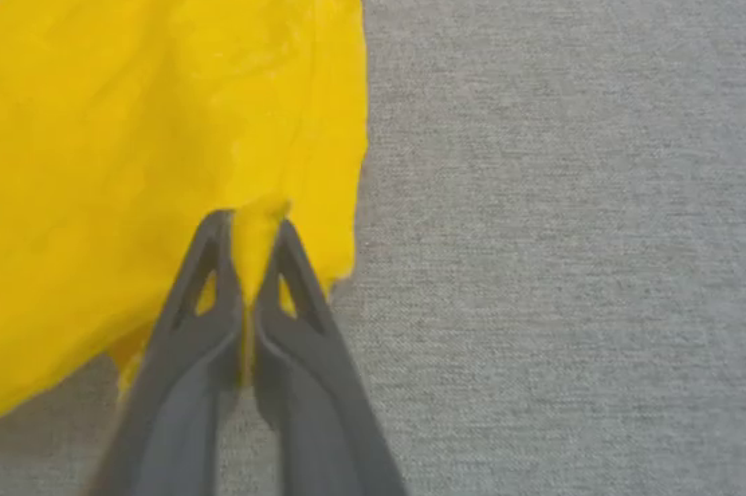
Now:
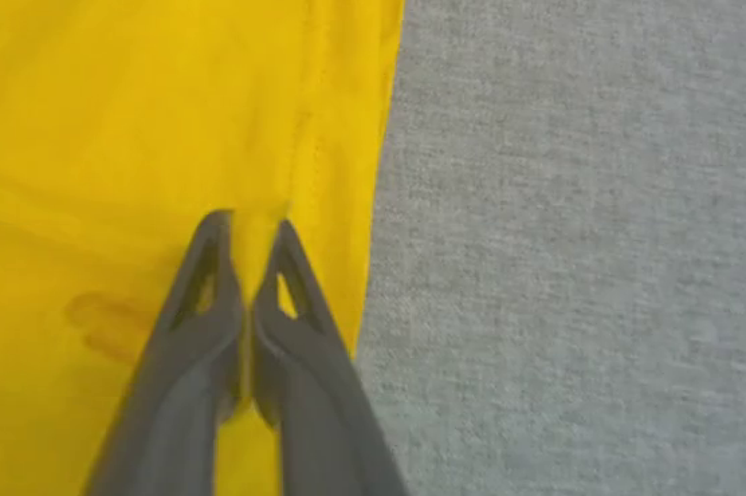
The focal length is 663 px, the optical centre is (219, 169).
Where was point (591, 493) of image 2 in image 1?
[505, 49]
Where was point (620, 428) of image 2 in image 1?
[513, 24]
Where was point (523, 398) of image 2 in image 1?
[456, 21]
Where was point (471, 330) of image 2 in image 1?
[420, 1]
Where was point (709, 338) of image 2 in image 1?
out of view
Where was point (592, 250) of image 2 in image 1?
out of view
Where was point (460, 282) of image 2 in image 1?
out of view
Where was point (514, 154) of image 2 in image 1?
out of view
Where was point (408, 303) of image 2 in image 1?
out of view
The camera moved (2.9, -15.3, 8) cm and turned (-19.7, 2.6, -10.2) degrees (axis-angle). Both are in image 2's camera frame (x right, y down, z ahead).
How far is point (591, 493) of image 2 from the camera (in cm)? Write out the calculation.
Same point in image 1: (505, 49)
Lens distortion: small
Without the rotation = (505, 49) rotated by (19.7, -2.6, 10.2) degrees = (541, -147)
Parallax in y = -147 - 493 = -640 px
Pixels from centre = -147 - 169 = -316 px
Depth = (focal length * move down - pixels from centre * move ahead) / parallax = (663 * (-15.3) - (-316) * 8) / (-640) = (-10143.9 - (-2528)) / (-640) = -7615.9 / (-640) = 11.9 cm
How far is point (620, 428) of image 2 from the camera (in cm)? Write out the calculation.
Same point in image 1: (513, 24)
Lens distortion: small
Without the rotation = (513, 24) rotated by (19.7, -2.6, 10.2) degrees = (559, -175)
Parallax in y = -175 - 428 = -603 px
Pixels from centre = -175 - 169 = -344 px
Depth = (focal length * move down - pixels from centre * move ahead) / parallax = (663 * (-15.3) - (-344) * 8) / (-603) = (-10143.9 - (-2752)) / (-603) = -7391.9 / (-603) = 12.3 cm
